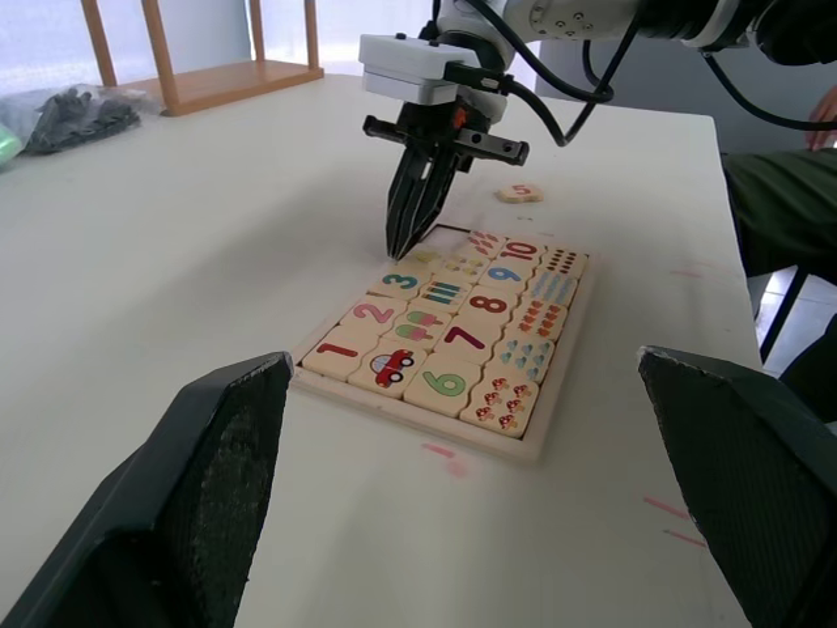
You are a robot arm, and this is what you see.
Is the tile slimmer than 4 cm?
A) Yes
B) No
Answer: A
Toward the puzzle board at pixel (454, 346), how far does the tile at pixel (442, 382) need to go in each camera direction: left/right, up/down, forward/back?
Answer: 1 cm right / 2 cm up / 2 cm forward.
